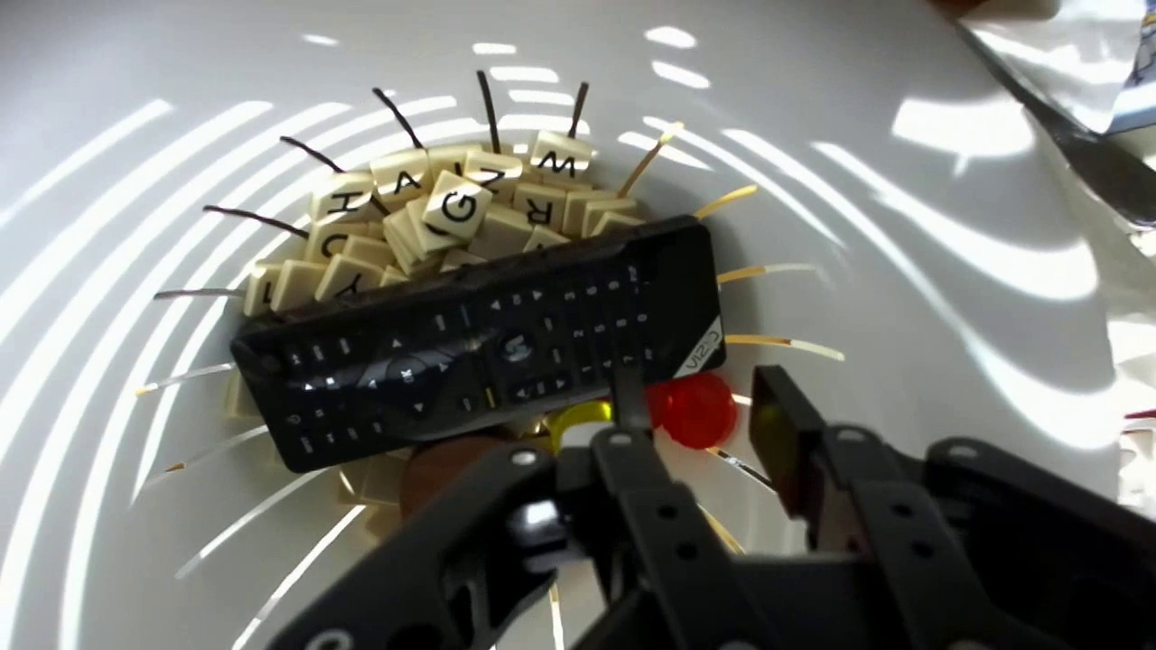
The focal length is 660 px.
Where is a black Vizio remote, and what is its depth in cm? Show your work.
Position in the image: (488, 343)
Endpoints: (253, 399), (718, 290)
Size in pixels = √((718 - 253)² + (399 - 290)²) = 478 px
Real size ≈ 15.8 cm
Distance from the camera = focal length × real size / size in pixels = 660 × 15.8 / 478 = 21.8 cm
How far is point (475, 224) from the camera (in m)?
0.230
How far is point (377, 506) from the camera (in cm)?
25.3
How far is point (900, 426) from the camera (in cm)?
18.5
